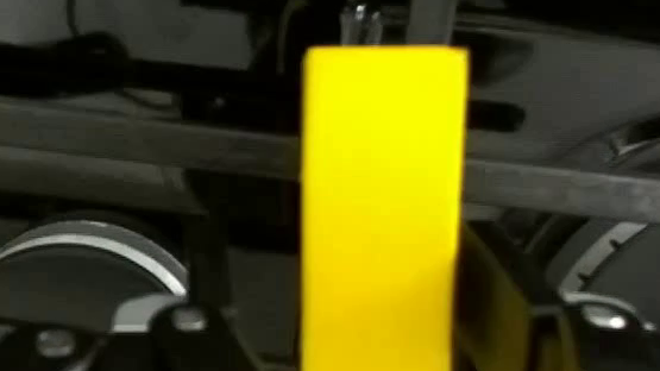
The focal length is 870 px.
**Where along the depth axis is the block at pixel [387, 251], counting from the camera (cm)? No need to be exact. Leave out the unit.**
17

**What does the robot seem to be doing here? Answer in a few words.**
Handling a yellow block

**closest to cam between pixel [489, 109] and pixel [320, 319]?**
pixel [320, 319]

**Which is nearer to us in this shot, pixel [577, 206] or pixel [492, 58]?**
pixel [577, 206]

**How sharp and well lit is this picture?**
The picture is rather blurry and dim, with a very bright yellow area standing out against the dark surroundings.

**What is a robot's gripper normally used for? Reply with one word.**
Grasping

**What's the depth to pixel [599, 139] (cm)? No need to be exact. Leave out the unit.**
25

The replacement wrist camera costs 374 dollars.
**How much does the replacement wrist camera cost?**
The replacement wrist camera costs 374 dollars.

